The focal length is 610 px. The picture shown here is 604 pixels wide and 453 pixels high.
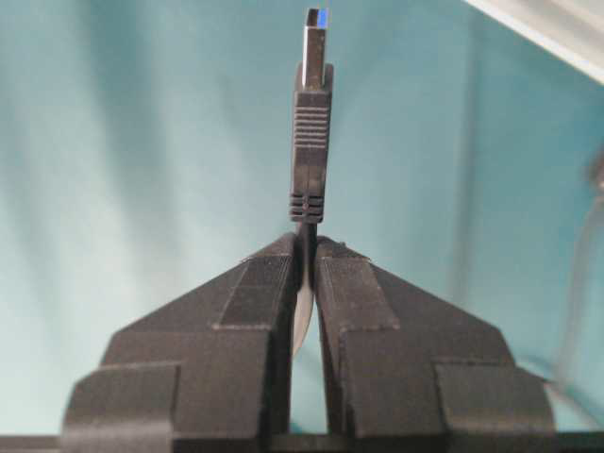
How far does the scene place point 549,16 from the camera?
280 millimetres

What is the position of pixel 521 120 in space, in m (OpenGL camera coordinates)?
(0.121, 0.062, -0.332)

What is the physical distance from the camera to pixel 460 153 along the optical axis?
34.2cm

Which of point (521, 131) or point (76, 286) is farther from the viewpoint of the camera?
point (76, 286)

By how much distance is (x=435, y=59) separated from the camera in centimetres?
31.8

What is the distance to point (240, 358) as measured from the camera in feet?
0.250

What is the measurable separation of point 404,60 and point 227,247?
0.492 ft

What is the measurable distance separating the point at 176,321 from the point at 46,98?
0.285 metres

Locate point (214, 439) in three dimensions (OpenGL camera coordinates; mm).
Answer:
(-9, -22, -65)

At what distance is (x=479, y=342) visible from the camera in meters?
0.081

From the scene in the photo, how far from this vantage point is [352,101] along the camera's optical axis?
0.329 metres

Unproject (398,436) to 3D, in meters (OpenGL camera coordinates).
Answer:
(0.011, -0.022, -0.066)

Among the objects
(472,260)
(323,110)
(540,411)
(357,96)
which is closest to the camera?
(540,411)

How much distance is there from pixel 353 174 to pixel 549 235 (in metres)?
0.124

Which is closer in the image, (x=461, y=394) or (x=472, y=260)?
(x=461, y=394)

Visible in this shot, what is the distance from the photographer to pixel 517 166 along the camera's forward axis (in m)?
0.344

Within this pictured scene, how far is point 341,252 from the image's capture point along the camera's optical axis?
13.1 cm

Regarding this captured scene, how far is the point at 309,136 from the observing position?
13.8 centimetres

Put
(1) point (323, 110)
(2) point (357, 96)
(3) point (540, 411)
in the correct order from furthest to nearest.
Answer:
(2) point (357, 96) > (1) point (323, 110) > (3) point (540, 411)

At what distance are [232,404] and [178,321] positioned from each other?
25 millimetres

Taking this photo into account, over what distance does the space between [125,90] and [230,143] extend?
0.063 meters

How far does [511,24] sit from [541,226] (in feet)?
0.424

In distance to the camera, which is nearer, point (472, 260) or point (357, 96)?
point (357, 96)
